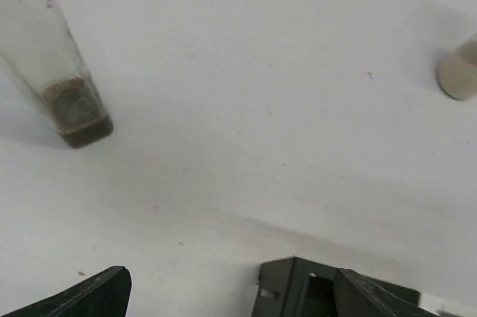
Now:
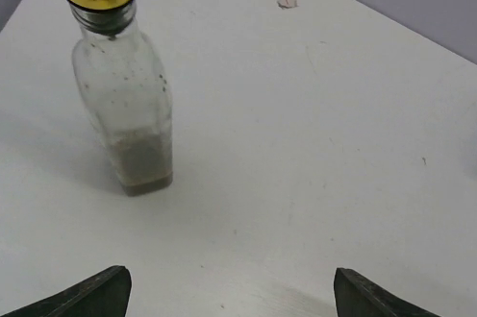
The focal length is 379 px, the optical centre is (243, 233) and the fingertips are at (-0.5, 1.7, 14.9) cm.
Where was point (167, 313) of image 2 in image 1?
[127, 257]
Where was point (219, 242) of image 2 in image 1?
[170, 182]
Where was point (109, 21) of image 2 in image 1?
out of view
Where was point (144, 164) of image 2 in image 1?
[76, 112]
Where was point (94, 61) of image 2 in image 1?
out of view
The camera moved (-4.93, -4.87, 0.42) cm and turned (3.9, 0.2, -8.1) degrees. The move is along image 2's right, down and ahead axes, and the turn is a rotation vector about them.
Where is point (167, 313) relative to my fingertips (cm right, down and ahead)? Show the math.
Match in image 1: (127, 257)
Lens distortion: small
Corrected for the turn = (127, 257) rotated by (-3.9, -0.2, 8.1) degrees = (121, 266)
Disparity in y = 266 − 313 = -47 px
Pixels from centre = 266 − 233 = 33 px
Depth = (focal length × move down − pixels from centre × move ahead) / disparity = (379 × (-4.87) − 33 × 0.42) / (-47) = (-1845.73 − 13.86) / (-47) = -1859.59 / (-47) = 39.6 cm
Right of the camera = (x − centre x) × depth / focal length = (167 − 243) × 39.6 / 379 = -7.9 cm
Down from the camera = (y − centre y) × depth / focal length = (313 − 233) × 39.6 / 379 = 8.4 cm
From the fingertips = (right, down, depth) − fingertips = (-7.9, 8.4, 39.6) − (-0.5, 1.7, 14.9) = (-7.4, 6.7, 24.7) cm
Between the fingers? no
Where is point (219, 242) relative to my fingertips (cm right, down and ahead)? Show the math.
Match in image 1: (170, 182)
Lens distortion: small
Corrected for the turn = (170, 182) rotated by (-3.9, -0.2, 8.1) degrees = (175, 198)
Disparity in x = 175 − 219 = -44 px
Pixels from centre = 175 − 243 = -68 px
Depth = (focal length × move right − pixels from centre × move ahead) / disparity = (379 × (-4.93) − (-68) × 0.42) / (-44) = (-1868.47 − (-28.56)) / (-44) = -1839.91 / (-44) = 41.8 cm
Right of the camera = (x − centre x) × depth / focal length = (219 − 243) × 41.8 / 379 = -2.6 cm
Down from the camera = (y − centre y) × depth / focal length = (242 − 233) × 41.8 / 379 = 1.0 cm
From the fingertips = (right, down, depth) − fingertips = (-2.6, 1.0, 41.8) − (-0.5, 1.7, 14.9) = (-2.1, -0.7, 26.9) cm
Between the fingers? no
